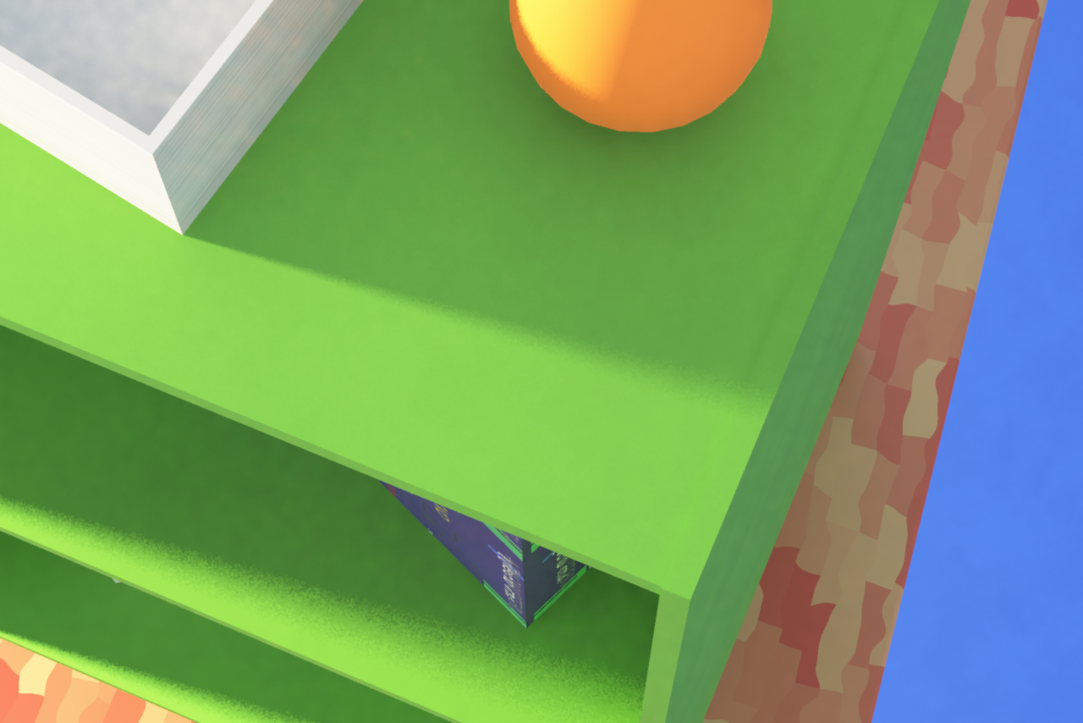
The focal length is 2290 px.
Checking: how far is the point at [57, 355] from my camera right now? Tell me briefly.
Answer:
That's 82.1 cm.
How far does the camera sit from the point at [96, 666]? Tell me briefly.
Answer:
It's roughly 104.5 cm from the lens.
Please tell me the depth of the point at [778, 507] as seen from the camera. Tell me briefly.
Answer:
About 90.9 cm.
